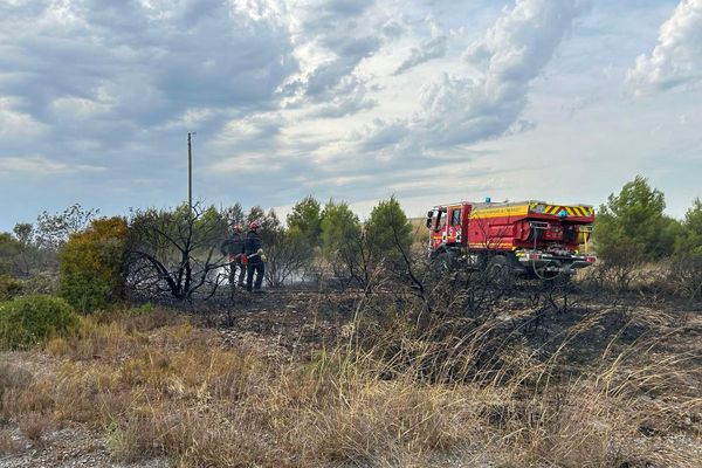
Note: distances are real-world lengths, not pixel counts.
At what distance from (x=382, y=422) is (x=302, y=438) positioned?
589mm

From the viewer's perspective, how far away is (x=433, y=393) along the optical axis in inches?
189

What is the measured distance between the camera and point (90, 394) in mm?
5500

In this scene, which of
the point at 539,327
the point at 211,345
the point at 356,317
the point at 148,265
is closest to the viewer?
the point at 356,317

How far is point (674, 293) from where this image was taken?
14664 millimetres

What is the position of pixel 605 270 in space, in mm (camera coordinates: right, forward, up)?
(6380, 15266, -924)

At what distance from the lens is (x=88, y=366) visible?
6594 millimetres

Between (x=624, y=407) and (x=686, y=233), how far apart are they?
22227 mm

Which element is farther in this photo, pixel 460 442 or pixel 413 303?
pixel 413 303

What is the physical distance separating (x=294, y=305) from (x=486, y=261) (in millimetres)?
4569

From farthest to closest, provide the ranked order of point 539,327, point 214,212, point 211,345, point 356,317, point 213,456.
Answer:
1. point 214,212
2. point 539,327
3. point 211,345
4. point 356,317
5. point 213,456

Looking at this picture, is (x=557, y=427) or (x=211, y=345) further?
(x=211, y=345)

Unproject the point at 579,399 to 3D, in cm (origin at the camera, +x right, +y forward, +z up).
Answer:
(179, 475, -129)

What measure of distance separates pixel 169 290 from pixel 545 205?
10.2 meters

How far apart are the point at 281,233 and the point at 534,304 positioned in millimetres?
11796

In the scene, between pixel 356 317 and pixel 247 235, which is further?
pixel 247 235

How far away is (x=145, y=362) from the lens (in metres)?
6.61

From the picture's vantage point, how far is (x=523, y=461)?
424 cm

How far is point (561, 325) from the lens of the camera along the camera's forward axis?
9930 mm

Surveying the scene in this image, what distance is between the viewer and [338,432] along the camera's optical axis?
14.4 ft

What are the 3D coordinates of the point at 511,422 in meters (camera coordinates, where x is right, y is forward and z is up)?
(1.21, 4.59, -1.42)

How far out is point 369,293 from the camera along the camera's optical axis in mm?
7527

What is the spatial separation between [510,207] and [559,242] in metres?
1.74
